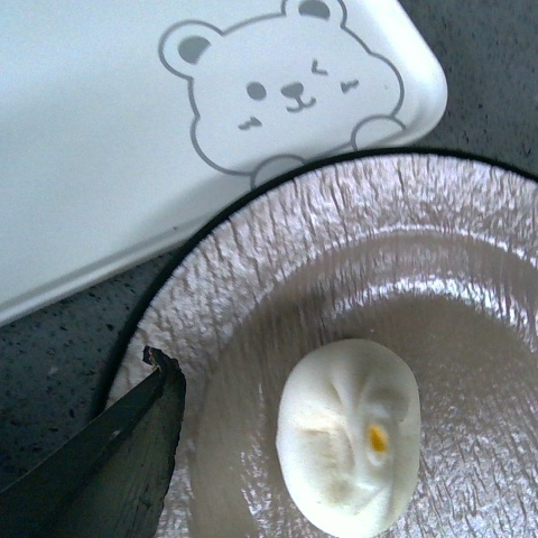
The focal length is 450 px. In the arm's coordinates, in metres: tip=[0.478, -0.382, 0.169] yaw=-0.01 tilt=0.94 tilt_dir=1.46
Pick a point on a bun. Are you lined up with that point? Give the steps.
Bun: at (349, 434)
Going straight down, the gripper lands at: (333, 395)
Gap right in the image ~ 0.004 m
Gap up in the image ~ -0.012 m
Image right, in the arm's axes = (cos(yaw), sin(yaw)) = (cos(-0.01), sin(-0.01)) = (1.000, -0.010)
Image up, in the arm's axes = (-sin(yaw), cos(yaw)) = (0.010, 1.000)
Move = gap right * image right + gap up * image up = 0.004 * (1.000, -0.010) + (-0.012) * (0.010, 1.000) = (0.004, -0.012) m
New position = tip + move = (0.478, -0.382) + (0.004, -0.012) = (0.482, -0.394) m
Length of the move = sqrt(0.004**2 + (-0.012)**2) = 0.013 m
Lined up (within 0.02 m)? 0.013 < 0.02, so yes
